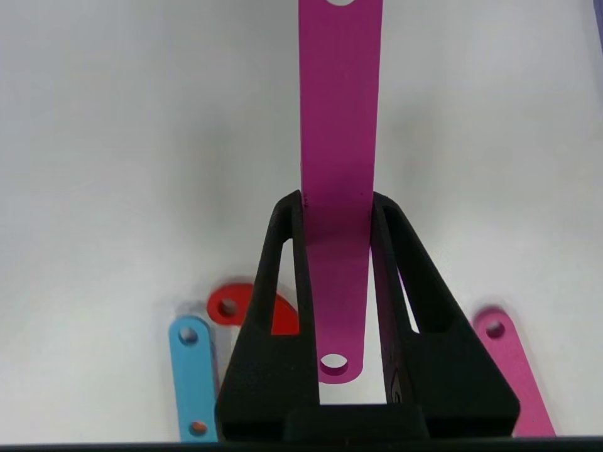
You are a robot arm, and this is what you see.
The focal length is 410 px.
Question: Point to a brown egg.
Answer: Not in this picture.

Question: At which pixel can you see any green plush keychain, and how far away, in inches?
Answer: Green plush keychain not found.

